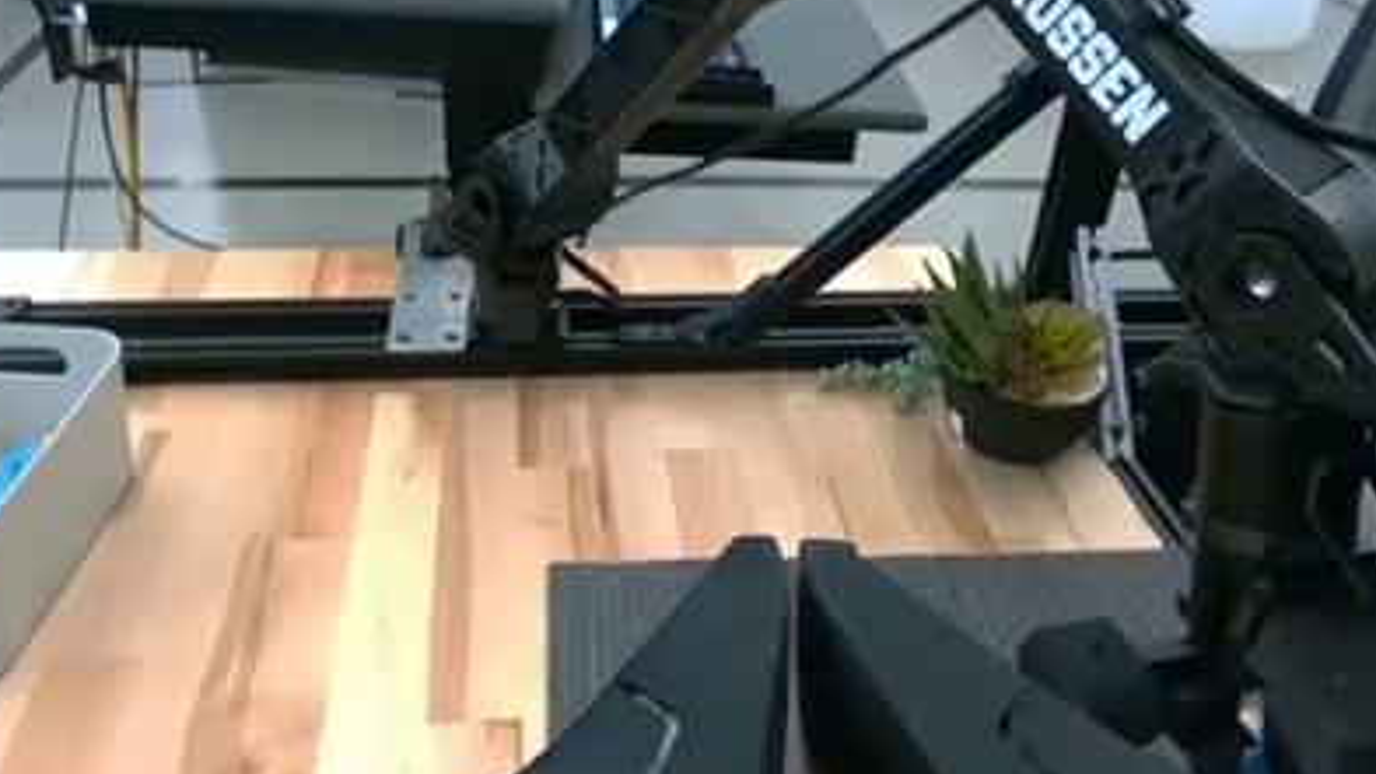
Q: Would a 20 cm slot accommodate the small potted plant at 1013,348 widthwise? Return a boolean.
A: True
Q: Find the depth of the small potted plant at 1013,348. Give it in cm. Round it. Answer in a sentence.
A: The camera sees the small potted plant at 1013,348 at a depth of 67 cm.
